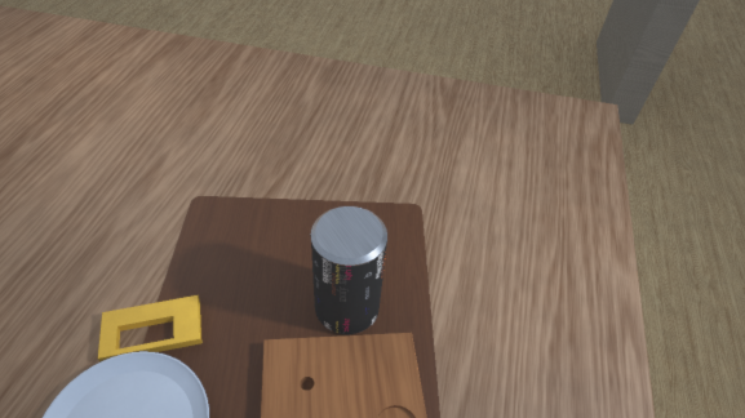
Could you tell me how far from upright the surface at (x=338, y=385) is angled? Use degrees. About 90°.
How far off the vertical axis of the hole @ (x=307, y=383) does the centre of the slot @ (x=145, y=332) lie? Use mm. About 168 mm.
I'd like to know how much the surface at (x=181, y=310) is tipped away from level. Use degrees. About 1°.
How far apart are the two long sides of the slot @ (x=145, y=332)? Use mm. About 26 mm.
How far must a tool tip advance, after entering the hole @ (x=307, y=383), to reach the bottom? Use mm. About 11 mm.
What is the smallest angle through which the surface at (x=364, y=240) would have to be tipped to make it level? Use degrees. About 0°.
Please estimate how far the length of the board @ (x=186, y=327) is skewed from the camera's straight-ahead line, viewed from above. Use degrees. About 71°.
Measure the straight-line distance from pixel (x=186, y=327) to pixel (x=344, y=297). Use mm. About 165 mm.
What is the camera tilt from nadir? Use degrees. About 43°.
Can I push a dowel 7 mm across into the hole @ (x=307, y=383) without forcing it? Yep.
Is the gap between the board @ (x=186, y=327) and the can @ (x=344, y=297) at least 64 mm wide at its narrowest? Yep.
